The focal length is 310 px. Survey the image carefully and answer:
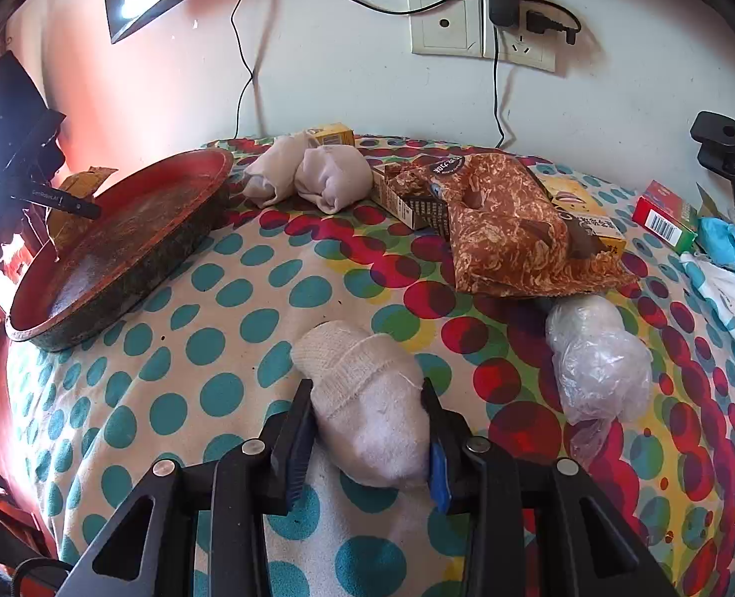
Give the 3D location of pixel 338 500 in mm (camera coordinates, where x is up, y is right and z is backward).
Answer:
(-75, -11, -96)

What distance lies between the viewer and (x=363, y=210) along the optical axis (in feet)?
0.759

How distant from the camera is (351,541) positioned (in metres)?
0.084

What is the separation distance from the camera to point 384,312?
161 mm

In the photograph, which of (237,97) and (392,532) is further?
(237,97)

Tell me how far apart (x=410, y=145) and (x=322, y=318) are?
273 mm

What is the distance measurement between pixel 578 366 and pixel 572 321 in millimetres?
23

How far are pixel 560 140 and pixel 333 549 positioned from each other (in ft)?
1.394

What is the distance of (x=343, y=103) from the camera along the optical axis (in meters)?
0.365

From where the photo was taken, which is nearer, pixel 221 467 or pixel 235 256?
pixel 221 467

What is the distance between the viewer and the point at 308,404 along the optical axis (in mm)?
96

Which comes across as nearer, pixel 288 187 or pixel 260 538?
pixel 260 538

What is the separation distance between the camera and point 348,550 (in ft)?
0.269

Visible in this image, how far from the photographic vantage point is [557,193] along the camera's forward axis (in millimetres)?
187

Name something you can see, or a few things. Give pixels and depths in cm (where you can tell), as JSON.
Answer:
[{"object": "crumpled clear plastic bag", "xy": [596, 366]}, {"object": "brown snack bag", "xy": [511, 232], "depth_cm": 10.8}, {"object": "wall socket", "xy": [512, 49]}, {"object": "dotted cloth", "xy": [217, 321], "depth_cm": 16.6}, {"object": "rolled white sock", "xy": [367, 411], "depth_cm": 9.0}]

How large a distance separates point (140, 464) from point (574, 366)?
0.654ft

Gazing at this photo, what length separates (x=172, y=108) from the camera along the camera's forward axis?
455 mm

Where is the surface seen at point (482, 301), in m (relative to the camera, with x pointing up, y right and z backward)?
(-0.001, 0.063, -0.161)
